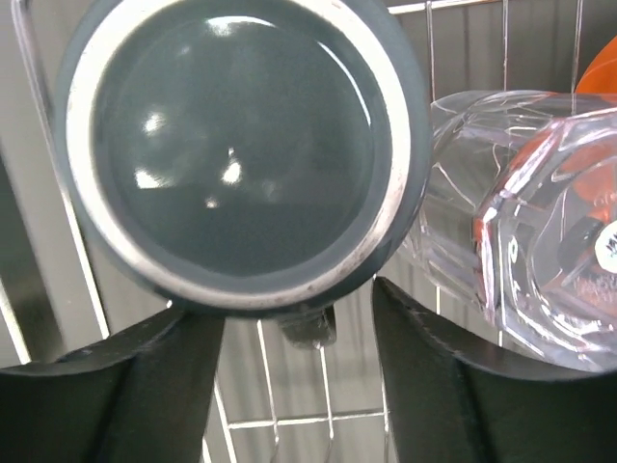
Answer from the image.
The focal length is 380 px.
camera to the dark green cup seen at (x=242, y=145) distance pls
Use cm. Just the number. 7.8
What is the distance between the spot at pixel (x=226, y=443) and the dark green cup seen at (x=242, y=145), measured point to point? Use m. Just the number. 0.230
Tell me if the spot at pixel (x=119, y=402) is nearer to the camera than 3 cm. no
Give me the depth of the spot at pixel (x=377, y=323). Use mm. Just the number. 141
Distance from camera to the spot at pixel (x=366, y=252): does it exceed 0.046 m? yes
